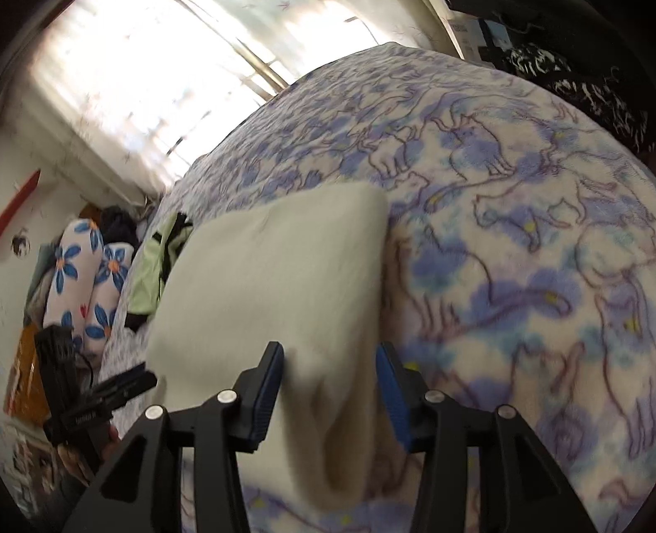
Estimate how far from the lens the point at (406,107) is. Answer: approx. 32.7 cm
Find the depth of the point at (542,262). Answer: approx. 13.4 cm
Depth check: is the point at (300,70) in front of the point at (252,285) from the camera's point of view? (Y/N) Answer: N
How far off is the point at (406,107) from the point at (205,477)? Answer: approx. 44.1 cm
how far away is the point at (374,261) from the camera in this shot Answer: approx. 17.9 cm
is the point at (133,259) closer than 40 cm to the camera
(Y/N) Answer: N
